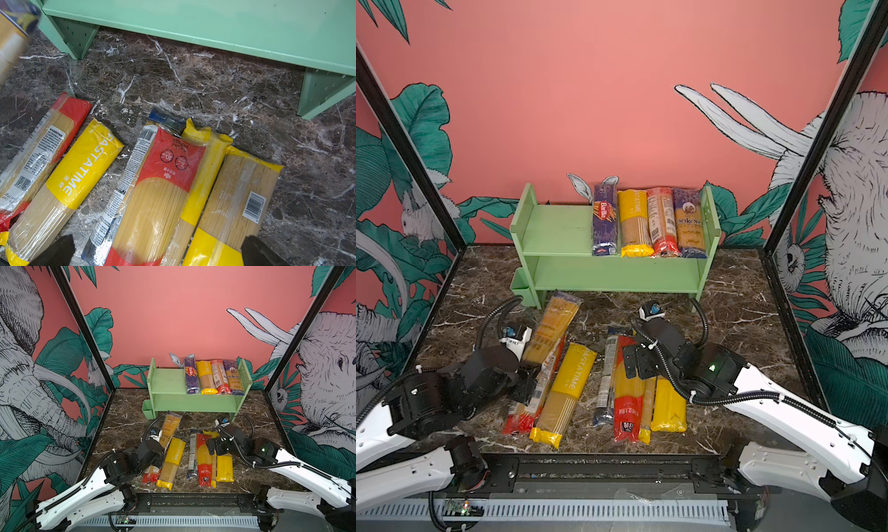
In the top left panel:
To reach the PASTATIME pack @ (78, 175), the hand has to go left.
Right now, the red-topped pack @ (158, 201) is 15 cm from the gripper tips.
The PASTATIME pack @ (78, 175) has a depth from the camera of 31 cm.
